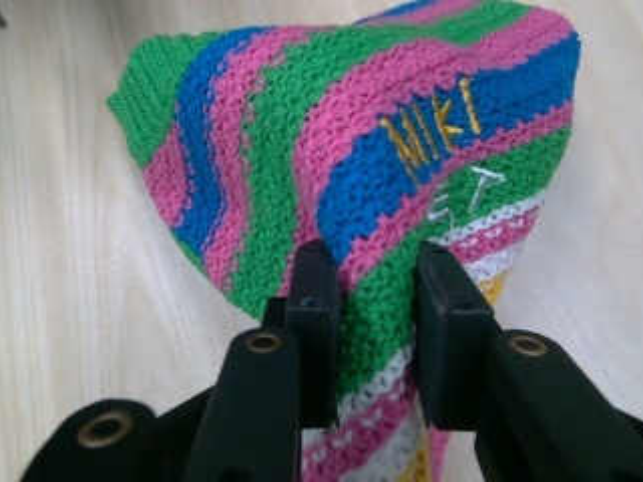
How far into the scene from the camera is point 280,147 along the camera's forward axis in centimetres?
9.2

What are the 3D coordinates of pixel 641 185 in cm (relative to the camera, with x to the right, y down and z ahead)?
(11.8, -2.0, 15.9)

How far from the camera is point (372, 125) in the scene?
8.4cm

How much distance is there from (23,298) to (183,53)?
12.2 centimetres

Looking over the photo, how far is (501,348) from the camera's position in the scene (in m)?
0.065

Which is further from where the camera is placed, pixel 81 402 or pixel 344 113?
pixel 81 402

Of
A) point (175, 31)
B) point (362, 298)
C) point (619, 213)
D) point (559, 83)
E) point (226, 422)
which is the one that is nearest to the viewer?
point (226, 422)

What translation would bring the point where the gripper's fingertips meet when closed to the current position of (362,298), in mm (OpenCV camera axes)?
(-2, 4, -29)

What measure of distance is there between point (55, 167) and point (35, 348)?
74mm

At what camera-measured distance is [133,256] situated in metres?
0.171

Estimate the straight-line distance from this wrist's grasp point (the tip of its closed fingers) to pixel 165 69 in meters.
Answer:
0.075

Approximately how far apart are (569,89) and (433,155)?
0.156ft

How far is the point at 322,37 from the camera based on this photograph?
93mm

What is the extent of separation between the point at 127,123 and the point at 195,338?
78mm

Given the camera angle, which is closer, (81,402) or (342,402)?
(342,402)

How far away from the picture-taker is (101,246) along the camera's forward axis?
0.568 feet

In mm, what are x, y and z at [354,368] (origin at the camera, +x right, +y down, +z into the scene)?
(6, 25, 84)

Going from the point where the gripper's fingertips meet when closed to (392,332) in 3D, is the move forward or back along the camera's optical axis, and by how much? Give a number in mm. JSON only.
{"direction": "back", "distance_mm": 29}

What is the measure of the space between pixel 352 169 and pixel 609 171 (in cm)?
12.8

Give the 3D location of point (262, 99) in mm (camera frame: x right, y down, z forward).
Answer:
(-13, -30, 93)

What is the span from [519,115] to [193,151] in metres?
0.081

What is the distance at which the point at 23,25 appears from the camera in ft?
0.676

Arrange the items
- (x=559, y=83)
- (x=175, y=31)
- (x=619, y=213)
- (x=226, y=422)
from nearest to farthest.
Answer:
(x=226, y=422), (x=559, y=83), (x=619, y=213), (x=175, y=31)

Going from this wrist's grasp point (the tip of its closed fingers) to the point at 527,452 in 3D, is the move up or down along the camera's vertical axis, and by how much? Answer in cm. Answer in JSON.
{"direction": "down", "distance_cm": 1.9}

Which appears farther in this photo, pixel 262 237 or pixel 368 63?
pixel 262 237

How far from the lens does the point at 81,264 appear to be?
17.2cm

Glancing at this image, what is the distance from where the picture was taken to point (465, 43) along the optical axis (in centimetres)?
9.8
